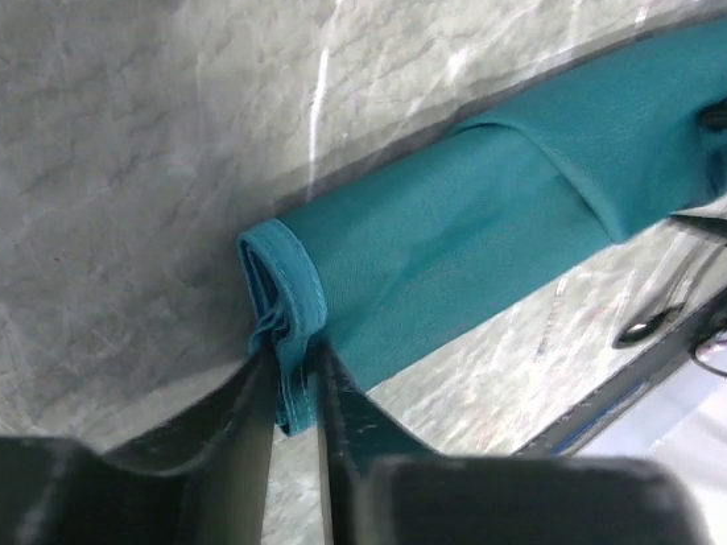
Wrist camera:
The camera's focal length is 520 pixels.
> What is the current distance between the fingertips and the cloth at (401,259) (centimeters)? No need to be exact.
~4 centimeters.
